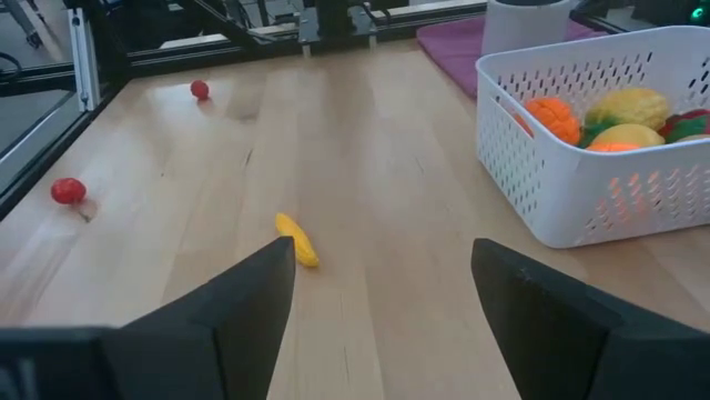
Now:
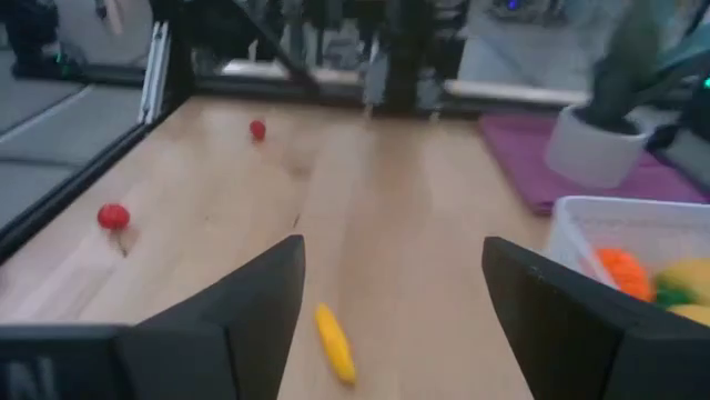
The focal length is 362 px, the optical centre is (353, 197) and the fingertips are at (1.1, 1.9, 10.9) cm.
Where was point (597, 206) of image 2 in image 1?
[509, 60]
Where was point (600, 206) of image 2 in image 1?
[512, 59]
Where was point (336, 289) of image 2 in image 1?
[293, 202]
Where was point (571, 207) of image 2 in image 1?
[486, 66]
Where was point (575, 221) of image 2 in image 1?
[496, 81]
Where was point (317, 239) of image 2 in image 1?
[270, 170]
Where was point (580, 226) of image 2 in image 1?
[503, 84]
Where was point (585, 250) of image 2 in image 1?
[510, 104]
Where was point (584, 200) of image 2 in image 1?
[495, 57]
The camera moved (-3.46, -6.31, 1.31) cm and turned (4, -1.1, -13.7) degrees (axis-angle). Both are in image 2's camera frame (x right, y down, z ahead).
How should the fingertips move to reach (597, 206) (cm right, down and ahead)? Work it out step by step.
Match in image 1: (509, 60)
Lens distortion: small
With the camera's turn undone = (509, 60) rotated by (-4, 1.1, 13.7) degrees = (539, 128)
Disparity in y = 128 − 206 = -78 px
Pixels from centre = 128 − 197 = -69 px
Depth = (focal length × move down − pixels from centre × move ahead) ÷ disparity = (362 × (-6.31) − (-69) × 1.31) ÷ (-78) = (-2284.22 − (-90.39)) ÷ (-78) = -2193.83 ÷ (-78) = 28.1 cm
Right of the camera ≈ 19.2 cm
Down from the camera ≈ 0.7 cm
From the fingertips = (right, down, depth) − fingertips = (19.2, 0.7, 28.1) − (1.1, 1.9, 10.9) = (18.1, -1.2, 17.2) cm
Between the fingers? no
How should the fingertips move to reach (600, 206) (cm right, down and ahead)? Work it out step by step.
Match in image 1: (512, 59)
Lens distortion: small
With the camera's turn undone = (512, 59) rotated by (-4, 1.1, 13.7) degrees = (542, 127)
Disparity in y = 127 − 206 = -79 px
Pixels from centre = 127 − 197 = -70 px
Depth = (focal length × move down − pixels from centre × move ahead) ÷ disparity = (362 × (-6.31) − (-70) × 1.31) ÷ (-79) = (-2284.22 − (-91.7)) ÷ (-79) = -2192.52 ÷ (-79) = 27.8 cm
Right of the camera ≈ 19.3 cm
Down from the camera ≈ 0.6 cm
From the fingertips = (right, down, depth) − fingertips = (19.3, 0.6, 27.8) − (1.1, 1.9, 10.9) = (18.2, -1.3, 16.9) cm
Between the fingers? no
